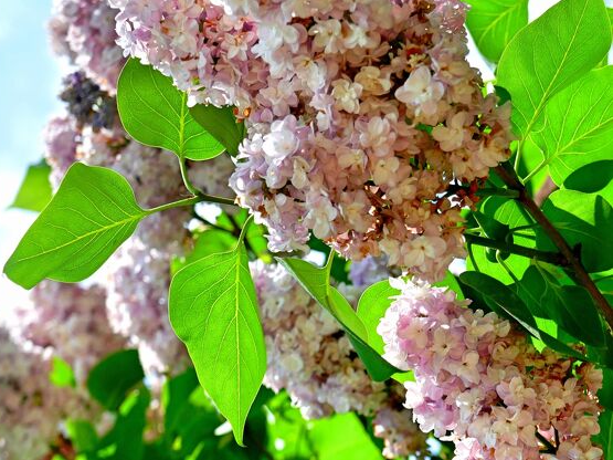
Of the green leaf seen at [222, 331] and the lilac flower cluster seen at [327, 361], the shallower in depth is the green leaf.
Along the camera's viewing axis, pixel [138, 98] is 56.0cm out.
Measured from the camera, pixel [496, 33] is 69.6cm away.
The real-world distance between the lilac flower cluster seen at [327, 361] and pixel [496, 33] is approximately 17.7cm.
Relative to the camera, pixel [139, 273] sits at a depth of 96.1cm.
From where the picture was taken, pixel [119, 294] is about 98.2cm away.
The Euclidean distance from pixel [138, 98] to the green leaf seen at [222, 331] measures 9.5cm.
